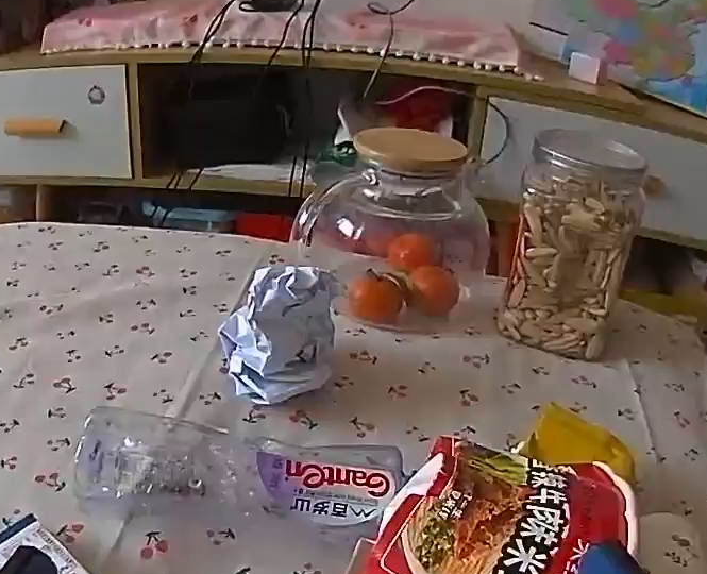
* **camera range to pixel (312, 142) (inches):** 43
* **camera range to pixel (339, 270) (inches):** 19
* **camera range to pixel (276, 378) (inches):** 15
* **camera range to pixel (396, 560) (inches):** 8
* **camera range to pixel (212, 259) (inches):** 22
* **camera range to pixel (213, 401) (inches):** 15
